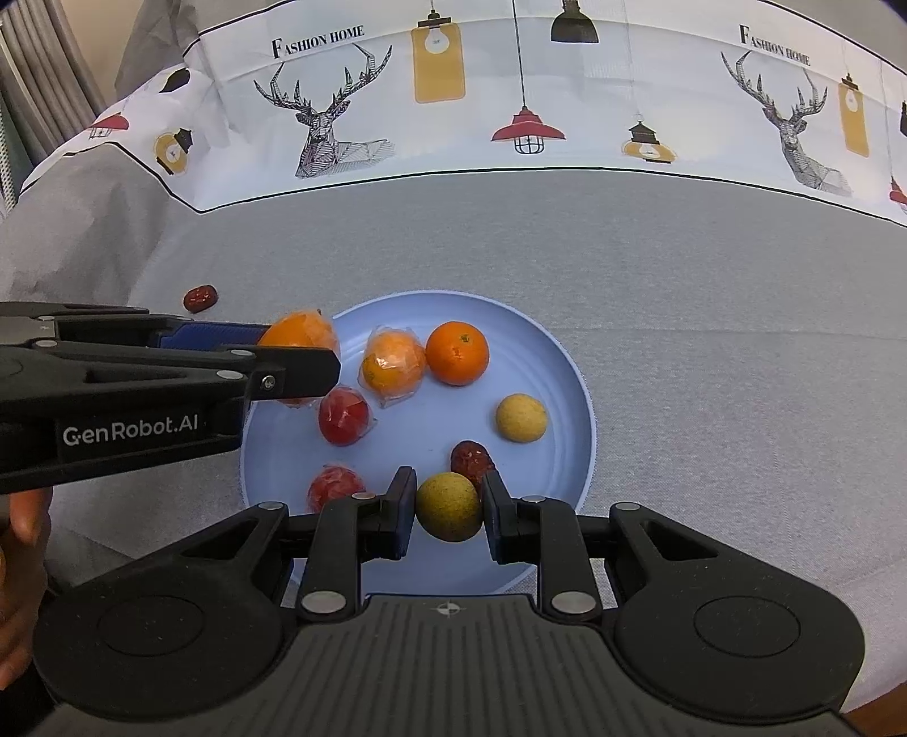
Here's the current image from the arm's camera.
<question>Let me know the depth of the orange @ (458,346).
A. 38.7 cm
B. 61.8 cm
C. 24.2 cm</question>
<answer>C. 24.2 cm</answer>
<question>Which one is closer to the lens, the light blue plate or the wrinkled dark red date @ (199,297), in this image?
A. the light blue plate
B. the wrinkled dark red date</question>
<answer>A. the light blue plate</answer>
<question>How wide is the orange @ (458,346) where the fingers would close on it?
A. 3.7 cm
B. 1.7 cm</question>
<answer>A. 3.7 cm</answer>
